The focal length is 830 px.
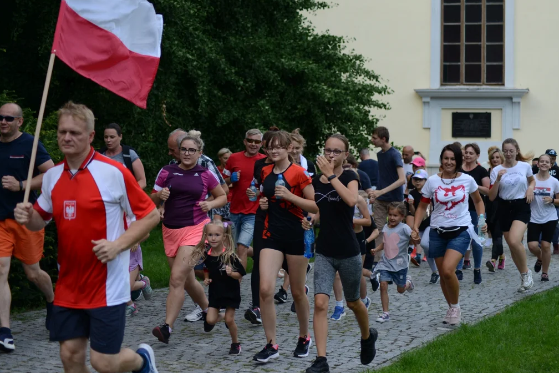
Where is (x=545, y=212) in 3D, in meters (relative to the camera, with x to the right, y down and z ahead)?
(4.09, 0.40, 12.80)

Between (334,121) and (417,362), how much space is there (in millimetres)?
14325

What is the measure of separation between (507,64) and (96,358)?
3052 cm

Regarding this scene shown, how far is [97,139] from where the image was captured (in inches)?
645

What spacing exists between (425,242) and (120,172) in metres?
6.78

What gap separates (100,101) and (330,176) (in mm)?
10244

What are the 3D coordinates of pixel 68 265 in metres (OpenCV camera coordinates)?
(-1.29, 0.48, 5.08)

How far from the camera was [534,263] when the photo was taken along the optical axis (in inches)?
574

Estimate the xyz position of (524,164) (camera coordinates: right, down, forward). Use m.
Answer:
(3.56, -0.33, 12.10)

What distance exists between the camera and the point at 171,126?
700 inches

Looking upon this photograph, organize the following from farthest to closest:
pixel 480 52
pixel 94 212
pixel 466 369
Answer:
pixel 480 52
pixel 466 369
pixel 94 212

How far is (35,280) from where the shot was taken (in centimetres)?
807

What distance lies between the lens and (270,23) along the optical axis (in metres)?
20.2

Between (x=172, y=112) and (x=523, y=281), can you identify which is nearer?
(x=523, y=281)

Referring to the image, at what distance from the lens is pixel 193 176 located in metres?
8.47

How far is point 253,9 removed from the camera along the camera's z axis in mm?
19527

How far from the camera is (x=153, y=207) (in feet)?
17.2

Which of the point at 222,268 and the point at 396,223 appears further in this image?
the point at 396,223

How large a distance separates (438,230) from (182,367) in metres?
3.50

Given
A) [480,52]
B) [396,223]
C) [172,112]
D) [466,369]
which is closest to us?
[466,369]

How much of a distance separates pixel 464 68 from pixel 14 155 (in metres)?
27.9

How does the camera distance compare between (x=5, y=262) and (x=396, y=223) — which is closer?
(x=5, y=262)

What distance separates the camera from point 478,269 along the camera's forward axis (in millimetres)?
12217
